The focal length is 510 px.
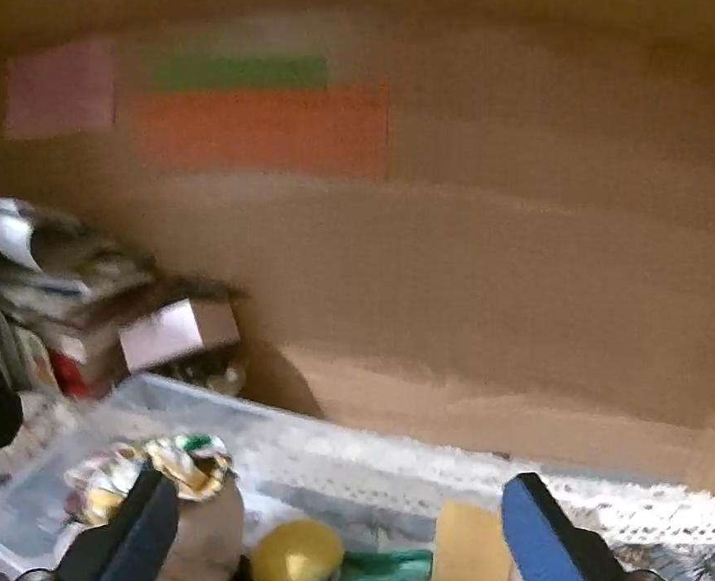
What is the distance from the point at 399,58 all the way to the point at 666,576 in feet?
1.277

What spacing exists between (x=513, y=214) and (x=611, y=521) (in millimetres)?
227

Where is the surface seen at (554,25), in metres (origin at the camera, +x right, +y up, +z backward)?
(0.135, 0.185, -0.297)

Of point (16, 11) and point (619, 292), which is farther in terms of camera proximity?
point (619, 292)

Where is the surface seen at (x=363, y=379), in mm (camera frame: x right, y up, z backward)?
(5, -74, -420)

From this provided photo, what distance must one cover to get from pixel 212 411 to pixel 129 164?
237 mm

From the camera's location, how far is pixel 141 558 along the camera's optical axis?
8.0cm

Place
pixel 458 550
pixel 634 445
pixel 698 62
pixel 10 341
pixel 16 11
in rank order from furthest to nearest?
pixel 634 445
pixel 10 341
pixel 698 62
pixel 16 11
pixel 458 550

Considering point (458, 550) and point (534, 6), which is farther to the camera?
point (534, 6)

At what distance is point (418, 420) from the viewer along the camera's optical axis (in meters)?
0.420

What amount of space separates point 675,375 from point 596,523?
0.479 ft

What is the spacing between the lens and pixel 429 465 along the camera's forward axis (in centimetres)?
35.4

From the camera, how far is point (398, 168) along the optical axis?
0.359 m

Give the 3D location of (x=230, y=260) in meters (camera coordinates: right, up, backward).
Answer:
(-0.105, 0.026, -0.412)

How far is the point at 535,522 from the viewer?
9.1cm

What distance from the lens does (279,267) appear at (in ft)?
1.328

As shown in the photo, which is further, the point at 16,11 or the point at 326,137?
the point at 326,137

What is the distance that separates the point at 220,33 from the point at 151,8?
0.059 m

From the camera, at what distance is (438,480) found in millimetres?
337

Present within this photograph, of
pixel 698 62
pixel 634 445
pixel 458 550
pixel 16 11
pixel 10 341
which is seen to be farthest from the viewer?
pixel 634 445

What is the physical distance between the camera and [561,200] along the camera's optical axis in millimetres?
339

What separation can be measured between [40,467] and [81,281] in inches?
5.96

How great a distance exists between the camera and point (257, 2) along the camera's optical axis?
1.046ft
